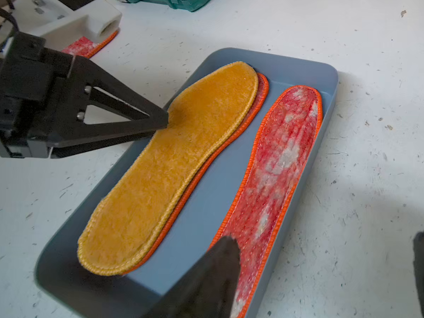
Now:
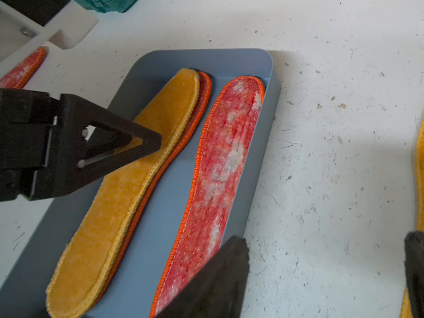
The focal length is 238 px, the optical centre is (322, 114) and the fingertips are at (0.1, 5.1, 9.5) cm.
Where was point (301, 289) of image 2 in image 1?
[338, 288]
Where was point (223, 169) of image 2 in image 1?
[277, 163]
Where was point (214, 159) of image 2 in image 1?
[269, 152]
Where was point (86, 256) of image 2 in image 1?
[135, 215]
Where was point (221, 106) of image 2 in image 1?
[280, 107]
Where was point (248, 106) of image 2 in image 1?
[305, 112]
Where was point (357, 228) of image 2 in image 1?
[397, 240]
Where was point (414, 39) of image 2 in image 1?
out of view
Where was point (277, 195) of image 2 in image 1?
[321, 195]
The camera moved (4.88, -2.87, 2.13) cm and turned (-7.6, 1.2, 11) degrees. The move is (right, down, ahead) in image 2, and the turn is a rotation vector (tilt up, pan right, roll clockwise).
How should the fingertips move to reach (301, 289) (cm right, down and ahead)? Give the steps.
Same point in image 1: (338, 288)
Lens distortion: small
With the camera's turn undone = (338, 288) rotated by (7.6, -1.2, -11) degrees = (359, 238)
Disparity in x = 359 - 301 = 58 px
Pixels from centre = 359 - 322 = 37 px
Depth = (focal length * move right - pixels from centre * move ahead) / disparity = (238 * 4.88 - 37 * 2.13) / 58 = (1161.44 - 78.81) / 58 = 1082.63 / 58 = 18.7 cm
Right of the camera: about -1.6 cm
Down from the camera: about 12.9 cm
Offset = (right, down, depth) - fingertips = (-1.6, 12.9, 18.7) - (0.1, 5.1, 9.5) = (-1.7, 7.8, 9.2) cm
If I closed now, would that point be between the fingertips? no
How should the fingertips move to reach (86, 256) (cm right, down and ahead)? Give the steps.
Same point in image 1: (135, 215)
Lens distortion: small
With the camera's turn undone = (135, 215) rotated by (7.6, -1.2, -11) degrees = (156, 213)
Disparity in x = 156 - 86 = 70 px
Pixels from centre = 156 - 322 = -166 px
Depth = (focal length * move right - pixels from centre * move ahead) / disparity = (238 * 4.88 - (-166) * 2.13) / 70 = (1161.44 - (-353.58)) / 70 = 1515.02 / 70 = 21.6 cm
Right of the camera: about -21.5 cm
Down from the camera: about 12.1 cm
Offset = (right, down, depth) - fingertips = (-21.5, 12.1, 21.6) - (0.1, 5.1, 9.5) = (-21.6, 7.0, 12.1) cm
If I closed now, would that point be between the fingertips? no
